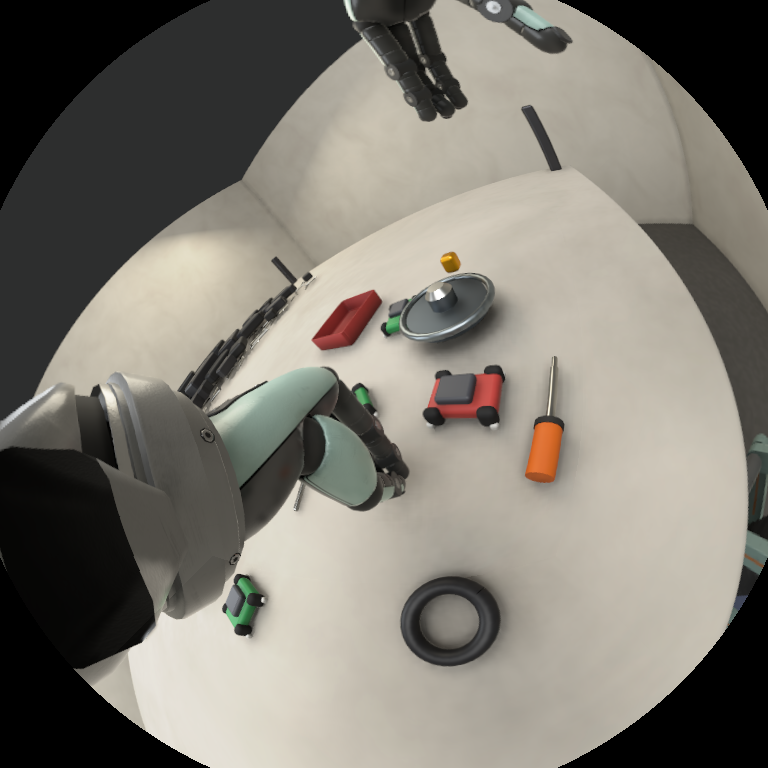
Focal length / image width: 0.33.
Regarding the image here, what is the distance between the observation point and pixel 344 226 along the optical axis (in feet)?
8.149

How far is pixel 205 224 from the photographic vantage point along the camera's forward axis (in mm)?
2019

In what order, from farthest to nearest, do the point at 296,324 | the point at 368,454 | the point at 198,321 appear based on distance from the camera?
the point at 198,321, the point at 296,324, the point at 368,454

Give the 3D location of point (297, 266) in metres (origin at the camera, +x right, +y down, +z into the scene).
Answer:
(-1.148, -1.559, 2.991)

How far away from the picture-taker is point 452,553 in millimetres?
150

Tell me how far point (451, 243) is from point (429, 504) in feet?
1.827

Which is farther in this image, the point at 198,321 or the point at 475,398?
the point at 198,321

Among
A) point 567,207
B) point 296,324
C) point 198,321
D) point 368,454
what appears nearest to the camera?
point 368,454

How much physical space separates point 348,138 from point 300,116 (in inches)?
24.31

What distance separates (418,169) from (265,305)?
1729 mm

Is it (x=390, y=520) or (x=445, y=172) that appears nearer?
(x=390, y=520)

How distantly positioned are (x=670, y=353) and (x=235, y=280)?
10.590 ft

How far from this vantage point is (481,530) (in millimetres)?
150

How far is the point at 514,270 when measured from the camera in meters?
0.318

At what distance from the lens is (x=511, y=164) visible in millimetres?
1264

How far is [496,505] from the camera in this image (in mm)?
156

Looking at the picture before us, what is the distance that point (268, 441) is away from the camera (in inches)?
2.57

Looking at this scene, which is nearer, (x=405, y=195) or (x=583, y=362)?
(x=583, y=362)

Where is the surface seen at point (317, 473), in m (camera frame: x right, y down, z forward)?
(-0.024, 0.032, 0.086)

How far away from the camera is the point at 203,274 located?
2.116m

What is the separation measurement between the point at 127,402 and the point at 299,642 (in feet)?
0.877

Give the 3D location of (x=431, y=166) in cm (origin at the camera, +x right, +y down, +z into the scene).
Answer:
(40.2, -184.2, 157.0)

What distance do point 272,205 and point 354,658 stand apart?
375.3 cm
